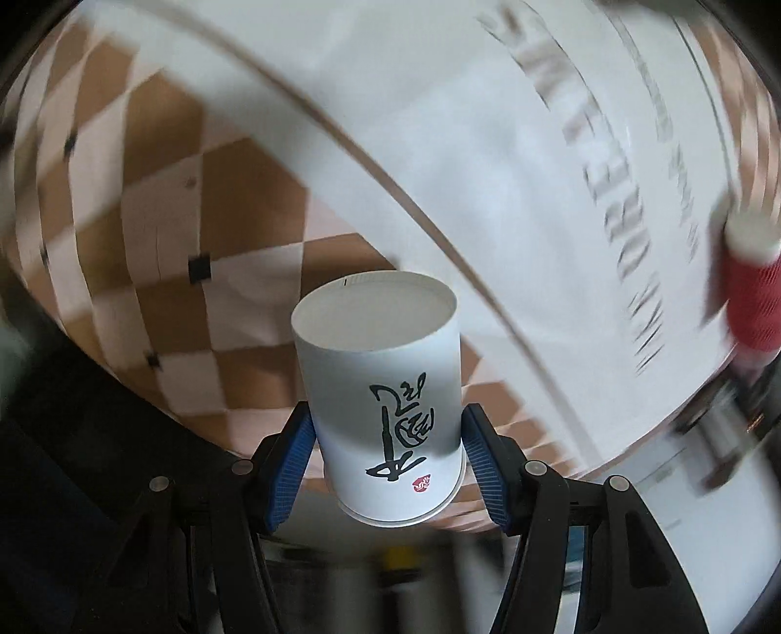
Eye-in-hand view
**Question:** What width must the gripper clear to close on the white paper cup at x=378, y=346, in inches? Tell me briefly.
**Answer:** Probably around 2.1 inches.

